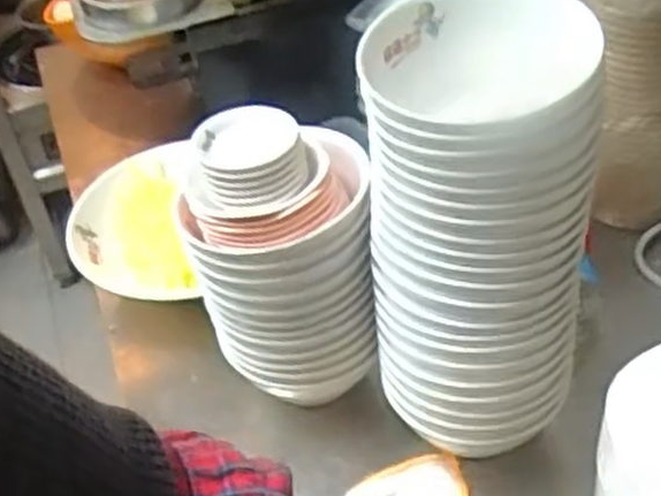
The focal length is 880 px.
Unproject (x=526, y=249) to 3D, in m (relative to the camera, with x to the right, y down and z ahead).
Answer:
(0.120, 0.001, 0.539)

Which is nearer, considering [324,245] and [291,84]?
[324,245]

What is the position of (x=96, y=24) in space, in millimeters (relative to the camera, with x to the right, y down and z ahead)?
(-247, -236, 929)

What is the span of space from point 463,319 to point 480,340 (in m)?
0.02

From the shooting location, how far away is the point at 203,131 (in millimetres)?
636

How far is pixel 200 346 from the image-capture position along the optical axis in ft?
2.57

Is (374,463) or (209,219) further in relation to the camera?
(374,463)

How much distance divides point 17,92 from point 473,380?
149.6cm

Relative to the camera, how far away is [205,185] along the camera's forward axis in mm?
612

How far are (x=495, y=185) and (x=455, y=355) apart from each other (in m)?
0.14

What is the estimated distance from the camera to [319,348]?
0.68 metres

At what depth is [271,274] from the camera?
60.7cm

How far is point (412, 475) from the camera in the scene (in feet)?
2.30

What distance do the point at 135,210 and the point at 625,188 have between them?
1.602 ft

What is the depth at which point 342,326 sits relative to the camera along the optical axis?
2.228 feet

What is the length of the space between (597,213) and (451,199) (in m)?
0.42

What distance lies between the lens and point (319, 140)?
0.66 metres

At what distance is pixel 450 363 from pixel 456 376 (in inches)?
0.49

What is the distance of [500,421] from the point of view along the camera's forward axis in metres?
0.62

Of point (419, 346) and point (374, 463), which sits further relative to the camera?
point (374, 463)

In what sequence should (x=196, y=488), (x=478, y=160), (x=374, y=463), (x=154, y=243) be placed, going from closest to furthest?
(x=196, y=488), (x=478, y=160), (x=374, y=463), (x=154, y=243)

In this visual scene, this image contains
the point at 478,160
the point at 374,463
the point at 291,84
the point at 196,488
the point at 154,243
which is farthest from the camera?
the point at 291,84

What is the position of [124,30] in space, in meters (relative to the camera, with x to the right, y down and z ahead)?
(-0.211, -0.224, 0.904)
